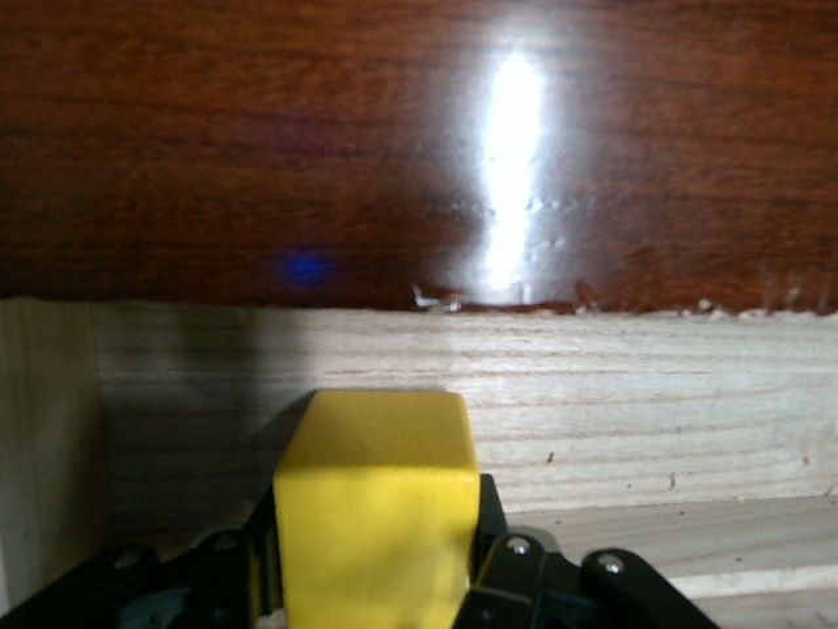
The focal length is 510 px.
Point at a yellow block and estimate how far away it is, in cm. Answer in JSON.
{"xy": [376, 481], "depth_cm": 12.1}
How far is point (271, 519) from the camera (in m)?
0.131
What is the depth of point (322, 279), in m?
0.088
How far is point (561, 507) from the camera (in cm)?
19.1
